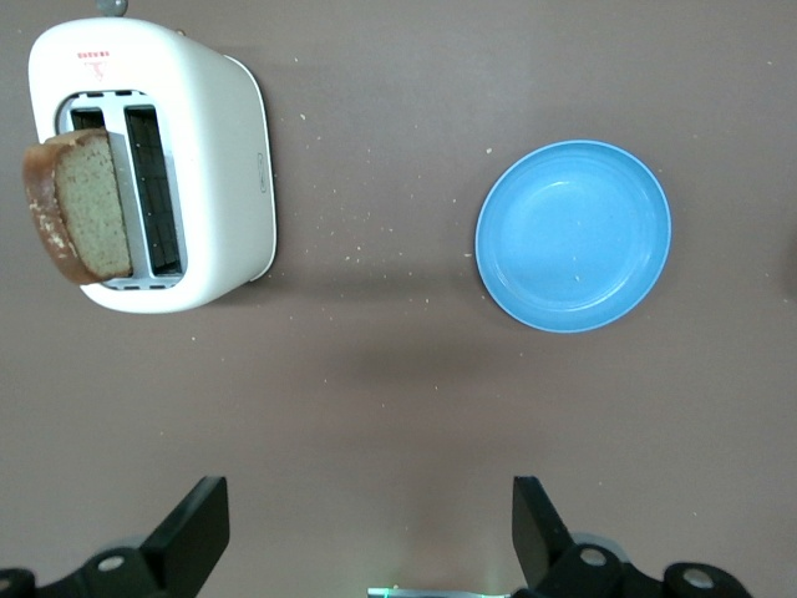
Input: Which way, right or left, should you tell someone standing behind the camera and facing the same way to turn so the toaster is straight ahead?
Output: left
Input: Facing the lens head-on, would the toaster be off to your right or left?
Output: right
